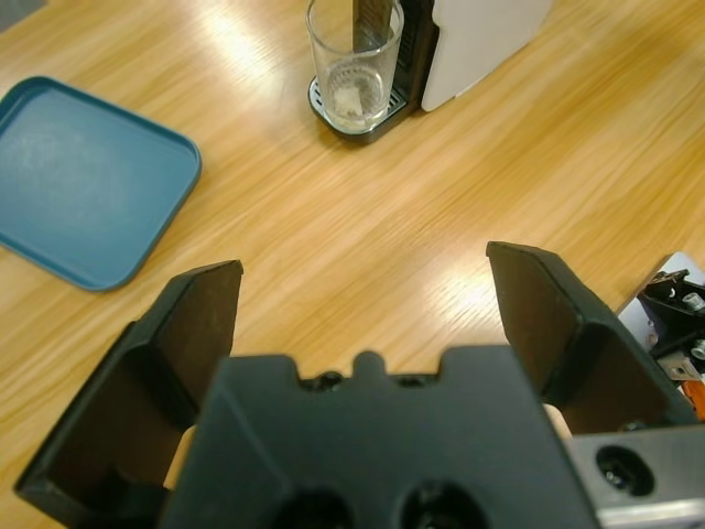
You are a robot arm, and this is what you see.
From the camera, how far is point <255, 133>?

33.8 cm

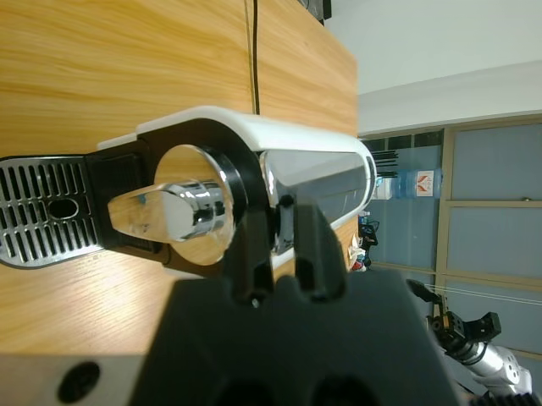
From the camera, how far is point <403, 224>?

233.8 cm

